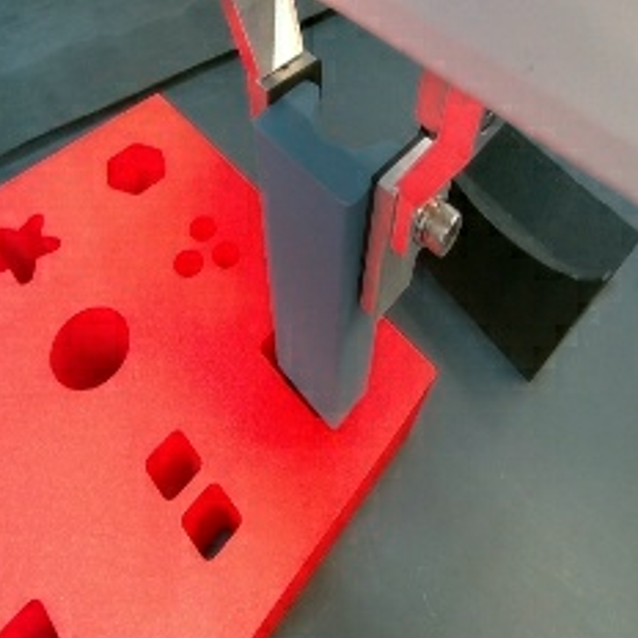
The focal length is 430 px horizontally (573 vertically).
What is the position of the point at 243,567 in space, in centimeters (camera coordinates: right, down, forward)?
(-2.9, 7.1, 16.2)

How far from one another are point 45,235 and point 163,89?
7.33 inches

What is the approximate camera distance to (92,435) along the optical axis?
0.178m

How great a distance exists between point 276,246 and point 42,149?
0.916ft

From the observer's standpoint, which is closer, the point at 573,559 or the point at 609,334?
the point at 573,559

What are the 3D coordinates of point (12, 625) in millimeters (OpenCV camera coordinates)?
(-110, 82, 148)

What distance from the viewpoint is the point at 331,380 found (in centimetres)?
16.0

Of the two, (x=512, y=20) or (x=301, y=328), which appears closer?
(x=512, y=20)

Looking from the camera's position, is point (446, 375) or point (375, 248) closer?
point (375, 248)

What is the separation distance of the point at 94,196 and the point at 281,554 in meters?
0.182

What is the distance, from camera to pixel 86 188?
0.243 metres

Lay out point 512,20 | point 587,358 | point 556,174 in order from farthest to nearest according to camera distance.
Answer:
point 556,174 → point 587,358 → point 512,20

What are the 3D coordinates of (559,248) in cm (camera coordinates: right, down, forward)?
(17.1, -3.7, 31.0)

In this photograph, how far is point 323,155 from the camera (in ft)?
0.382

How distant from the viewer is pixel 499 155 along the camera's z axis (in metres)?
0.332

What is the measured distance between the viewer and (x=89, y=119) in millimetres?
342

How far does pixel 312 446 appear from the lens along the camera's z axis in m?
0.186

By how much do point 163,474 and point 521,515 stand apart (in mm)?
186

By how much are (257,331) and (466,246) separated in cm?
14.1

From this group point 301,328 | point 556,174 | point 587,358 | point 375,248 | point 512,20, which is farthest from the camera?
point 556,174

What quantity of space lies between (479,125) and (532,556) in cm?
19.7

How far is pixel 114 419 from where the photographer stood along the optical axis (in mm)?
183

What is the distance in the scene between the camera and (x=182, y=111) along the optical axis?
14.21 inches
